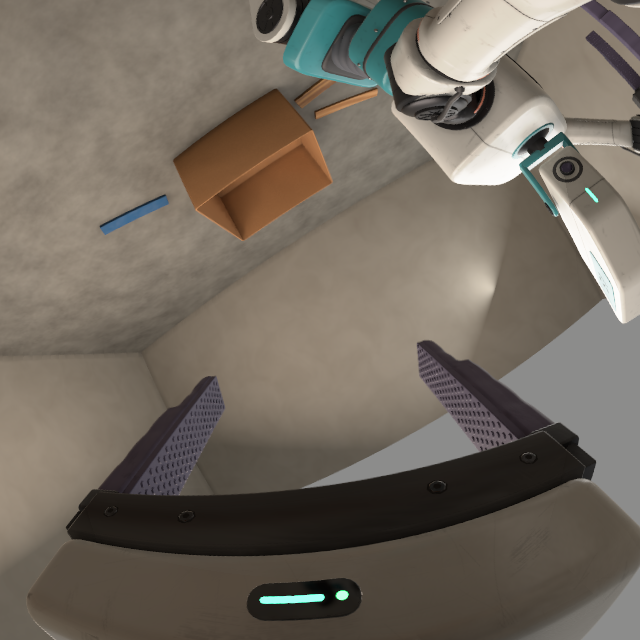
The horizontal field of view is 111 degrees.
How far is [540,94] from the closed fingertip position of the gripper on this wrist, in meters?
0.433

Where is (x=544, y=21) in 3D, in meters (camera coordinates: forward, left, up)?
(0.104, -0.133, 0.177)

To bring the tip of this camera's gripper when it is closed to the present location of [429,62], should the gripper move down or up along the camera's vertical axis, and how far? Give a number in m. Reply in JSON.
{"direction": "up", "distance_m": 0.267}

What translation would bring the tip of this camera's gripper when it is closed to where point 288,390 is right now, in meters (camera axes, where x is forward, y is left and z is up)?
(3.254, 0.336, -0.717)

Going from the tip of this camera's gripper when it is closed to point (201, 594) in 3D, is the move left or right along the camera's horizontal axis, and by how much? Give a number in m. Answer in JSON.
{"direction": "left", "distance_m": 0.020}

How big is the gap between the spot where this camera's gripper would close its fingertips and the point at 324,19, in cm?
67.6

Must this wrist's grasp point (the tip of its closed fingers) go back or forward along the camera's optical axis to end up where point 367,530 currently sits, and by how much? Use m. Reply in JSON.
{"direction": "back", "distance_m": 0.150}

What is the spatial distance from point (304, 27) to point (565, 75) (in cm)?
266.7

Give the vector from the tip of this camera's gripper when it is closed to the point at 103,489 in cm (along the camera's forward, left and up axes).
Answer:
(-11.6, 7.6, -2.4)

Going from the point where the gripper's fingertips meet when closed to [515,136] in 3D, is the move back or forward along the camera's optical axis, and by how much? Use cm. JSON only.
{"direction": "forward", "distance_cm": 15.8}

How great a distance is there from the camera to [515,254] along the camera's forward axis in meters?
3.048

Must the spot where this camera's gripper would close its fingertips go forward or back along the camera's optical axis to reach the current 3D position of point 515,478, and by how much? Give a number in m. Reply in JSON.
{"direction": "back", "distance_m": 0.147}

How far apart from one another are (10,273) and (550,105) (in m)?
2.463

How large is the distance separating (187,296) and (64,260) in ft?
5.395

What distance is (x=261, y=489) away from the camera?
346.1 centimetres

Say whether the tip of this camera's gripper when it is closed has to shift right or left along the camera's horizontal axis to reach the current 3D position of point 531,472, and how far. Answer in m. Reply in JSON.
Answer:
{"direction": "right", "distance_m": 0.049}

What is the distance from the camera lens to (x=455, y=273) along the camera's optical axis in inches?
125.06

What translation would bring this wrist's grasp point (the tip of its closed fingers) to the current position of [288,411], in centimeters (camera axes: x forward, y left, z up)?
(324.2, 33.8, -94.8)

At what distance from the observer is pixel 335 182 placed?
2.790 meters

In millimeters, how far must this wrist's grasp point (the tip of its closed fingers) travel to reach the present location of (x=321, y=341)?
3218
